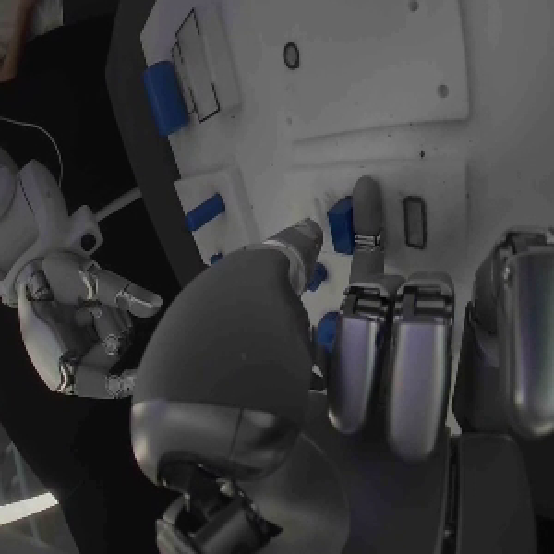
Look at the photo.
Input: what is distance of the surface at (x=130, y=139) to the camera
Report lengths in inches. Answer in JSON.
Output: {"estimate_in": 19.1}
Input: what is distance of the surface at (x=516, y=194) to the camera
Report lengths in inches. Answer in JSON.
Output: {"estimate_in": 2.9}
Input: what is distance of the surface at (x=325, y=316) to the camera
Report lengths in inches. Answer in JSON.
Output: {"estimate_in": 8.5}
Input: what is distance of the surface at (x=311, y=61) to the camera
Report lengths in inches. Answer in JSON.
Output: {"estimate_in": 4.4}
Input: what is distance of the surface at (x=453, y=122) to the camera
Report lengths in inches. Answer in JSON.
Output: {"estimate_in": 3.2}
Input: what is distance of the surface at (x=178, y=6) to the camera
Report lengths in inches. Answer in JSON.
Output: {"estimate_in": 7.0}
